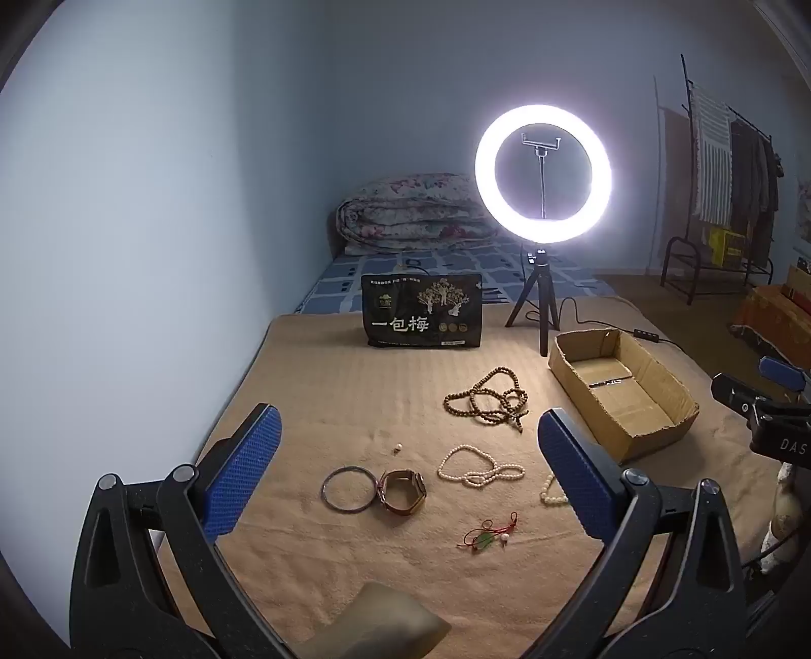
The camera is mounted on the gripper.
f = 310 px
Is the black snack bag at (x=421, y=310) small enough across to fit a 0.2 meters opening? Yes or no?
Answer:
yes
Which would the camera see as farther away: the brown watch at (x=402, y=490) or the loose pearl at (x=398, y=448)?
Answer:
loose pearl
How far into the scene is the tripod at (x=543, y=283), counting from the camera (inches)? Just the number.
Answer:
22.5
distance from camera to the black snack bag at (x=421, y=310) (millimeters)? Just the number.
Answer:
611
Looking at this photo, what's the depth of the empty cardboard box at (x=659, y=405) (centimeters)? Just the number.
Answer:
38.2
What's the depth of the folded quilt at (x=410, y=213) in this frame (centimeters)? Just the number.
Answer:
125.8
